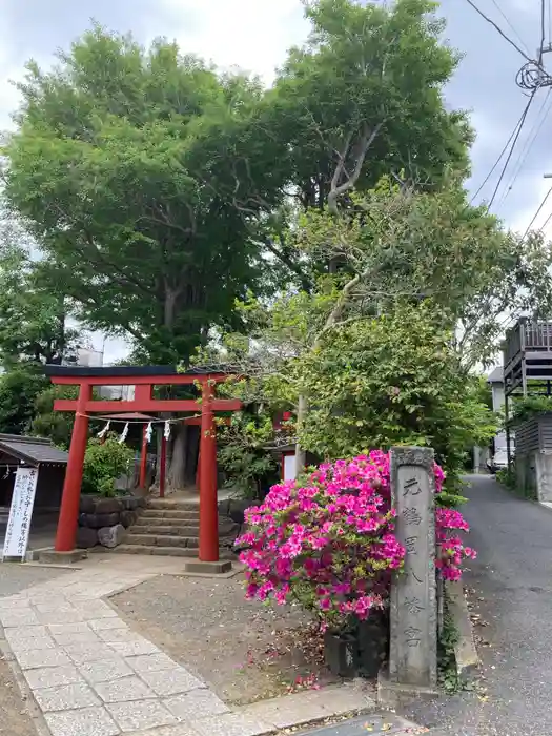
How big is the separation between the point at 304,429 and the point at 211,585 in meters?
3.92

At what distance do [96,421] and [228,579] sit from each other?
988 centimetres

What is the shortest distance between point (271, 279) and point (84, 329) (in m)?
7.15

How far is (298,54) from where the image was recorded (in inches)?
563

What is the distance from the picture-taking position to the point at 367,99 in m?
13.1

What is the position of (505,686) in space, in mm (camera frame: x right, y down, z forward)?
(1911, 2652, 4637)

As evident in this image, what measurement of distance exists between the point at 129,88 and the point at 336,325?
491 inches

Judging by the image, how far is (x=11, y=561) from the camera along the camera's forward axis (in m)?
11.3

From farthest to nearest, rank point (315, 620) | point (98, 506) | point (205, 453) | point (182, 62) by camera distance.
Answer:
point (182, 62), point (98, 506), point (205, 453), point (315, 620)

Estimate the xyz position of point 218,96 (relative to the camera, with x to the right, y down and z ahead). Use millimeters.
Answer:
(-1468, -6901, 14117)

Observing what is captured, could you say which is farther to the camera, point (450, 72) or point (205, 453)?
point (450, 72)

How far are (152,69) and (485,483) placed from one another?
70.5 ft

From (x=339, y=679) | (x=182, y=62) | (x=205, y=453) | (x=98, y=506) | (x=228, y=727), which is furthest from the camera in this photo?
(x=182, y=62)

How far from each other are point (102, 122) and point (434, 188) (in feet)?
29.8

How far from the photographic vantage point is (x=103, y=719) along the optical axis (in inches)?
159

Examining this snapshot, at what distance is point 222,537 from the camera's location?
42.9 feet

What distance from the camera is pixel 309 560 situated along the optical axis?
15.3 feet

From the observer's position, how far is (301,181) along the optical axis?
50.8 feet

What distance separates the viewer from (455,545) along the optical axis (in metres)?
5.13

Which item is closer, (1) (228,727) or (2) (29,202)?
(1) (228,727)

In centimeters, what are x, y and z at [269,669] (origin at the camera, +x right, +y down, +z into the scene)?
(-6, 277, 512)

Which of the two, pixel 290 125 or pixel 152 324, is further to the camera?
pixel 152 324

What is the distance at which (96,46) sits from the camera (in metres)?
16.0
